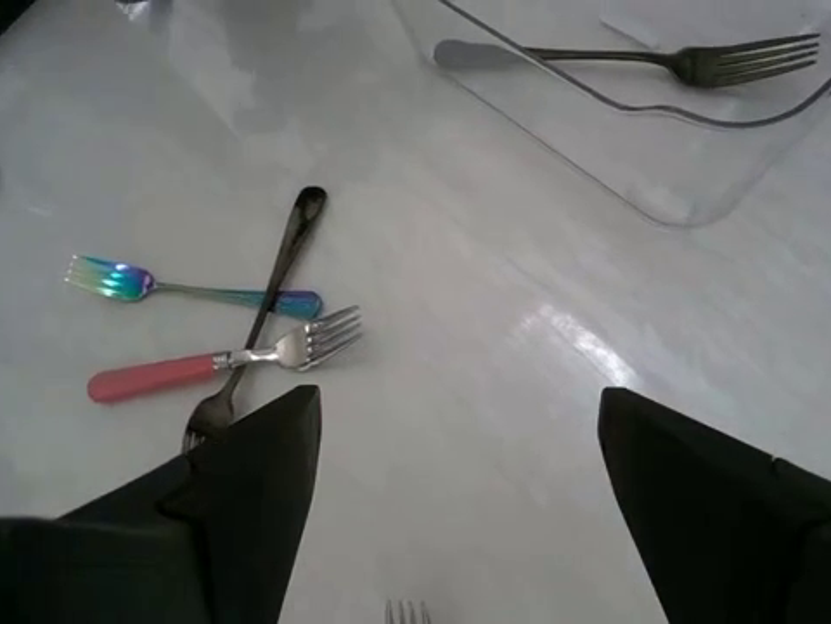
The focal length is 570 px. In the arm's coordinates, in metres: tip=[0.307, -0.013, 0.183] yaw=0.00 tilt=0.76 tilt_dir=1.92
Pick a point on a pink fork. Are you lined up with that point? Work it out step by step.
Pink fork: at (198, 368)
Spot straight below the gripper: (551, 480)
Offset right in the image ≈ -0.203 m
Offset up in the image ≈ 0.068 m
Image right, in the arm's axes = (cos(yaw), sin(yaw)) = (cos(0.00), sin(0.00)) = (1.000, 0.000)
Image up, in the arm's axes = (-sin(yaw), cos(yaw)) = (0.000, 1.000)
Move = offset right × image right + offset up × image up = -0.203 × (1.000, 0.000) + 0.068 × (0.000, 1.000) = (-0.203, 0.068) m
New position = tip + move = (0.307, -0.013) + (-0.203, 0.068) = (0.104, 0.055) m
Distance to move = √((-0.203)² + 0.068²) = 0.214 m
Lined up (within 0.02 m)? 0.214 ≥ 0.02, so no
